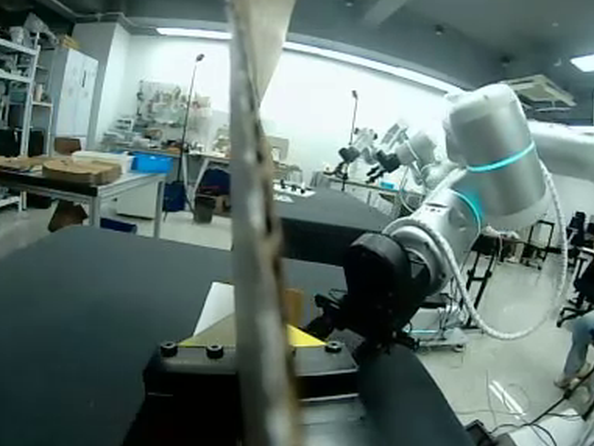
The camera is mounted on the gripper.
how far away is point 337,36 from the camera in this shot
I'd say 402.6 centimeters.

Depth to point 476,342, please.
The camera is 190.9 centimeters from point 476,342.

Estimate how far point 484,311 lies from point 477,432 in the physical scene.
I get 166.7 centimeters.

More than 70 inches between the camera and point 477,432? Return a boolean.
false

